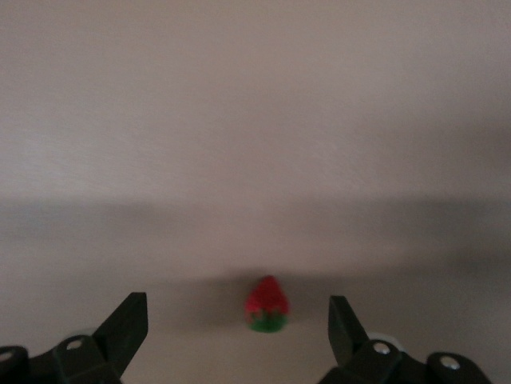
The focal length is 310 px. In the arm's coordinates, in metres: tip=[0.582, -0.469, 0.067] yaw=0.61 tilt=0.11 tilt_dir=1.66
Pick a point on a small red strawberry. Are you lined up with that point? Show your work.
Small red strawberry: at (267, 306)
Going straight down, the gripper lands at: (239, 278)
Error right in the picture ≈ 0.019 m
Error up in the picture ≈ -0.016 m
Picture right, in the arm's axes = (cos(yaw), sin(yaw)) = (cos(0.61), sin(0.61)) = (0.820, 0.573)
Picture up, in the arm's axes = (-sin(yaw), cos(yaw)) = (-0.573, 0.820)
Move = error right × picture right + error up × picture up = 0.019 × (0.820, 0.573) + (-0.016) × (-0.573, 0.820) = (0.025, -0.002) m
Target = tip + move = (0.582, -0.469) + (0.025, -0.002) = (0.607, -0.471) m
Distance to move = √(0.025² + (-0.002)²) = 0.025 m
Lined up (within 0.02 m)? 0.025 ≥ 0.02, so no
